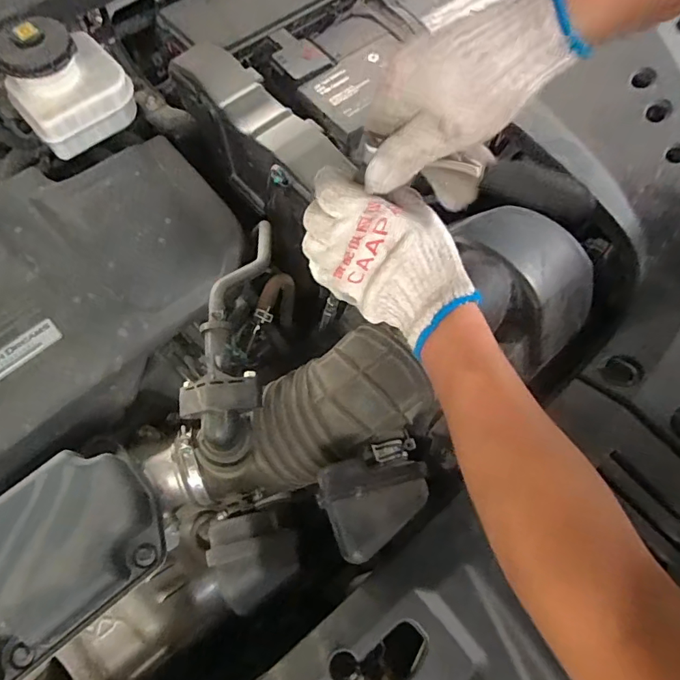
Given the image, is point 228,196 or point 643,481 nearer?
point 643,481

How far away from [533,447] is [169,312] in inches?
13.00

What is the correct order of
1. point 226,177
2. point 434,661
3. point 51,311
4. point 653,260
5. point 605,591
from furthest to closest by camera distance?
point 226,177
point 653,260
point 51,311
point 434,661
point 605,591

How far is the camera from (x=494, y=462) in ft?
0.943

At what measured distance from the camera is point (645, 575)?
23.7 centimetres

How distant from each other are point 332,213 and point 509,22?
0.483ft

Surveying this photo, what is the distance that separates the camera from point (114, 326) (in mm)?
428

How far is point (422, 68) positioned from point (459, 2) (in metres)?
0.373

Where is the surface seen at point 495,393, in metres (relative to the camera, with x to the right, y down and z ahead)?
(0.097, 0.037, 0.305)

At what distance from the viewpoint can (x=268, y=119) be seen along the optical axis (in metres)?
0.475

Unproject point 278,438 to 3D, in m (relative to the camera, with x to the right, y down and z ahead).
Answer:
(-0.055, 0.088, 0.401)

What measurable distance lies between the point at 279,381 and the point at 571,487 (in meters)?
0.259

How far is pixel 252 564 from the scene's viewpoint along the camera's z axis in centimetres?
35.5

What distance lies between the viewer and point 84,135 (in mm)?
507

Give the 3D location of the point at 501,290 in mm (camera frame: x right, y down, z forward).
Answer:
(138, -39, 433)

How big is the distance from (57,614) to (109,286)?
282 mm

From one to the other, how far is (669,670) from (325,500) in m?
0.221

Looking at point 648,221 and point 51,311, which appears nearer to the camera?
point 51,311

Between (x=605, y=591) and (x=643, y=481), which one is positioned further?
(x=643, y=481)

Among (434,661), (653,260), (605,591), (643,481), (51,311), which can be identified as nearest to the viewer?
(605,591)

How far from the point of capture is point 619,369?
0.430 m

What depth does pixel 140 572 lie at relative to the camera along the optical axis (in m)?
0.364

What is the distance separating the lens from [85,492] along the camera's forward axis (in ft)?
1.184
